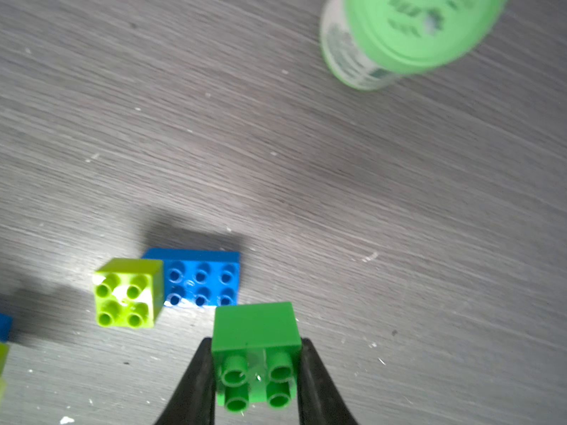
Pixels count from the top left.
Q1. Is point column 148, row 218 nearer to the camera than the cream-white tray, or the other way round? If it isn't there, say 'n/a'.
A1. n/a

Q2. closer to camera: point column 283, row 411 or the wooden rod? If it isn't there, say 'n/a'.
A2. n/a

